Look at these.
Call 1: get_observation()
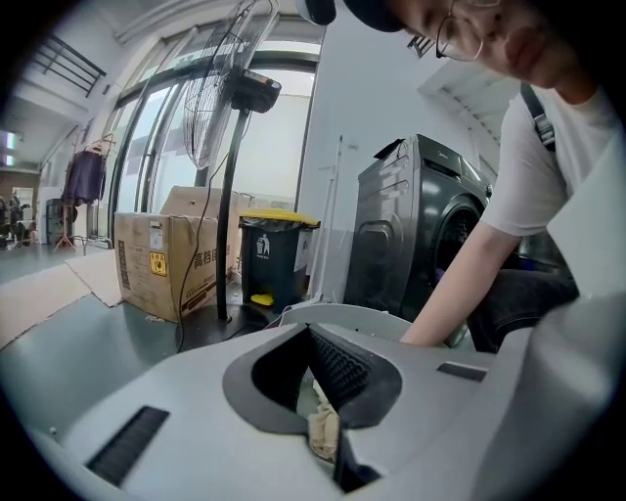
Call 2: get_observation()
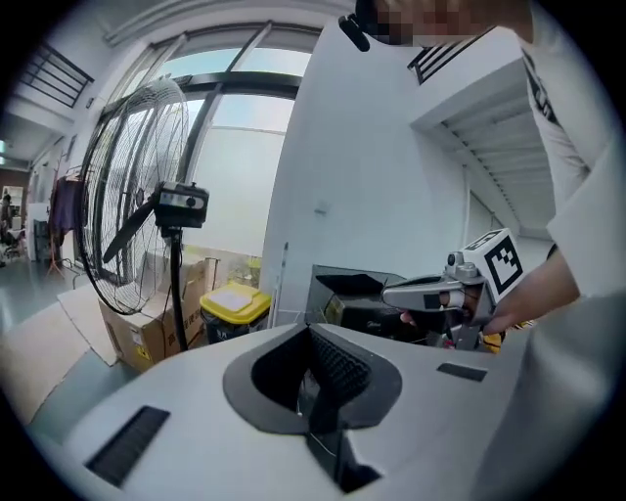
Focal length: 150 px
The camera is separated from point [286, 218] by 40 inches.
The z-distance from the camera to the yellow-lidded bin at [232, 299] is 31 inches.
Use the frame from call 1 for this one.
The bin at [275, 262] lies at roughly 29 inches from the camera.
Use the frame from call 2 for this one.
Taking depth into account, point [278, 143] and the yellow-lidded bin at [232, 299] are 54 inches apart.
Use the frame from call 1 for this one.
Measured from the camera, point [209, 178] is 46 inches away.
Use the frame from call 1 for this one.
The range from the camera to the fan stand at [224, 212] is 19 inches.
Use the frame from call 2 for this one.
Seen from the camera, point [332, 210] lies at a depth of 42 inches.
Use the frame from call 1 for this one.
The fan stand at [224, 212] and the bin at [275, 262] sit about 14 inches from each other.
